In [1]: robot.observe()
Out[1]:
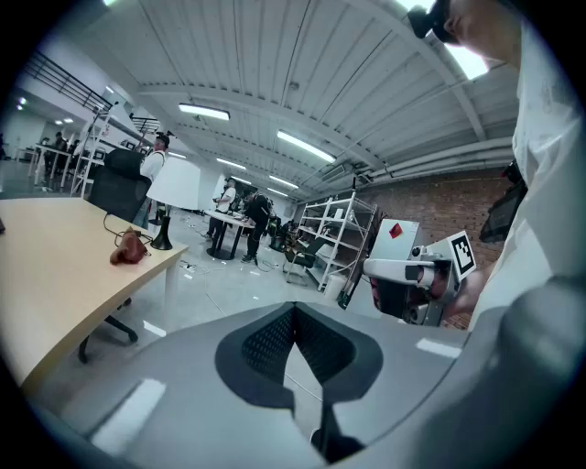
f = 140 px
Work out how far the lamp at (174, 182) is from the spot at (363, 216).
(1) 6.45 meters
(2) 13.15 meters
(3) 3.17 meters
3

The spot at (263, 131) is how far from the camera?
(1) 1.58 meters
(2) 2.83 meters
2

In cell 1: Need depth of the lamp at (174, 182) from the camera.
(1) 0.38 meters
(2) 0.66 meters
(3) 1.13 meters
1

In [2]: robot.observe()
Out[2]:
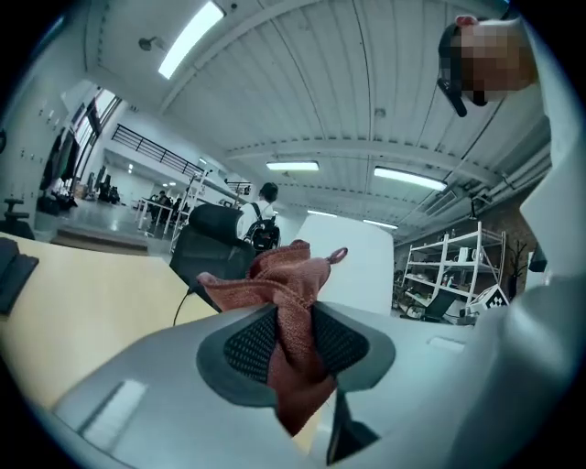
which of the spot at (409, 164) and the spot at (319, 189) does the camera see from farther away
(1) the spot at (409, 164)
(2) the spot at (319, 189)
2

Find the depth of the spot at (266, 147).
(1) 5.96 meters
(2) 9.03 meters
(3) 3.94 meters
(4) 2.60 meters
4

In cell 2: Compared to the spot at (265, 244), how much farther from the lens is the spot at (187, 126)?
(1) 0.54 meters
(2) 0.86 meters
2

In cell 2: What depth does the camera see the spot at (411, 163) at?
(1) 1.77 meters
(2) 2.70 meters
1

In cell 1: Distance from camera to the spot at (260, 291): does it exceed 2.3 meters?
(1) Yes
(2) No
2

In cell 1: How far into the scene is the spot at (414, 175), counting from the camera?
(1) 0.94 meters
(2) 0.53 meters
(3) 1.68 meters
3

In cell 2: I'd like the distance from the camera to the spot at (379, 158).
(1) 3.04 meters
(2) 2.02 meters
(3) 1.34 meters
2

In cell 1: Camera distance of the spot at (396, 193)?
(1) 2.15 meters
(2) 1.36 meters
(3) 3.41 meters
1

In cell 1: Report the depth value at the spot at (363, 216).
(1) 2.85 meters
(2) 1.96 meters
1

